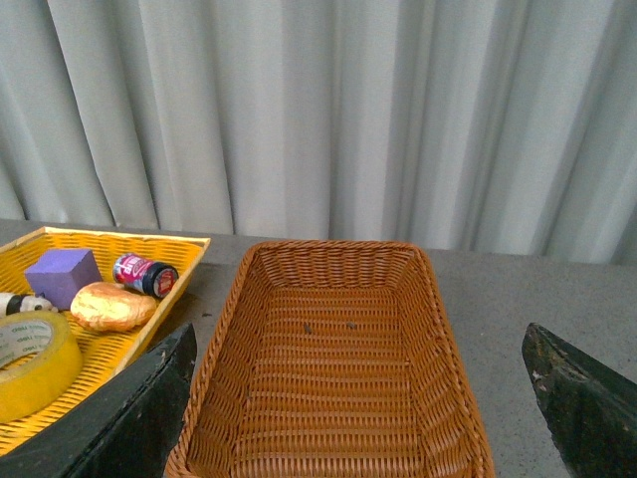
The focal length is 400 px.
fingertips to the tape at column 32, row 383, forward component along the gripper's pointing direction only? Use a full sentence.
Measured along the approach axis, the fingertips are short of the tape at column 32, row 383 by 17.7 centimetres.
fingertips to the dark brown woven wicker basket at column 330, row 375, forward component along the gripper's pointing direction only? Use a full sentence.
Measured along the approach axis, the fingertips are short of the dark brown woven wicker basket at column 330, row 375 by 21.2 centimetres.
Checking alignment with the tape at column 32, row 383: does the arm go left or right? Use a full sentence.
To reach the tape at column 32, row 383, the hand has to go left.
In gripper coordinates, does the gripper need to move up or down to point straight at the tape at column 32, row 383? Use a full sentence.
In the gripper's frame, pointing straight at the tape at column 32, row 383 requires the gripper to move down.
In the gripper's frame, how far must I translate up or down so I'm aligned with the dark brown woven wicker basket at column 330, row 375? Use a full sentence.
The gripper's vertical error to the dark brown woven wicker basket at column 330, row 375, expressed in its own frame, is 25.5 centimetres down.
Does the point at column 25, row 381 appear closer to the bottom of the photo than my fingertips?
Yes.
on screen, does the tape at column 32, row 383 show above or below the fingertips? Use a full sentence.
In the shot, the tape at column 32, row 383 is below the fingertips.
